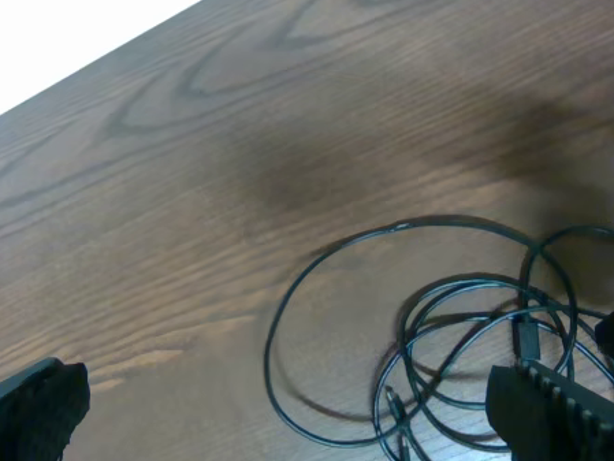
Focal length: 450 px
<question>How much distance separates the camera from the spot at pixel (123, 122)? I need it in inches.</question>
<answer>Roughly 18.5 in.</answer>
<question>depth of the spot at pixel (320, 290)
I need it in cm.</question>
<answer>Maybe 38.2 cm.</answer>
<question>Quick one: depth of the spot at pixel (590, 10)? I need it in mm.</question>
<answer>I'd say 403 mm.</answer>
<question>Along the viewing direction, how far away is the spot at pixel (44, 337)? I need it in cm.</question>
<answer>It's 42.1 cm away.</answer>
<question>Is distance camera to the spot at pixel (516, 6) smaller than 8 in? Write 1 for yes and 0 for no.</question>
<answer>0</answer>
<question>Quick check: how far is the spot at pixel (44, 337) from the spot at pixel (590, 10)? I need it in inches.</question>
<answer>My estimate is 23.3 in.</answer>
